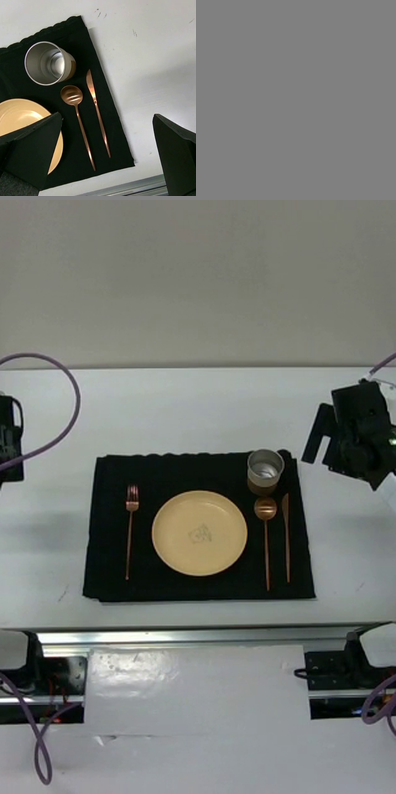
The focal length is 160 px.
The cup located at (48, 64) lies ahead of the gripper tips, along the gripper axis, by 20.1 cm.
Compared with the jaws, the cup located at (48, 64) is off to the left.
